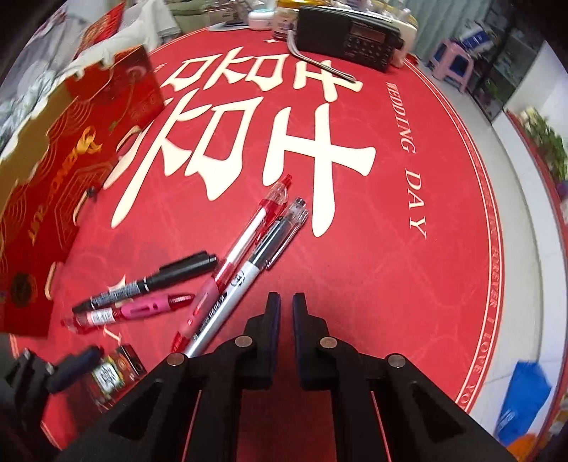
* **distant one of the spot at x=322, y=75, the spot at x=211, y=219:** the spot at x=322, y=75
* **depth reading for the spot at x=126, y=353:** 10.2 cm
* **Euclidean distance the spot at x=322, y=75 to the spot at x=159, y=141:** 21.5 cm
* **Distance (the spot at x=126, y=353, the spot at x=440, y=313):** 22.5 cm
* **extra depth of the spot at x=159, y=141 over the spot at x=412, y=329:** 4.5 cm
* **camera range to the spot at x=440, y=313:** 13.0 cm
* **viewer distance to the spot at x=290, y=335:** 12.3 cm
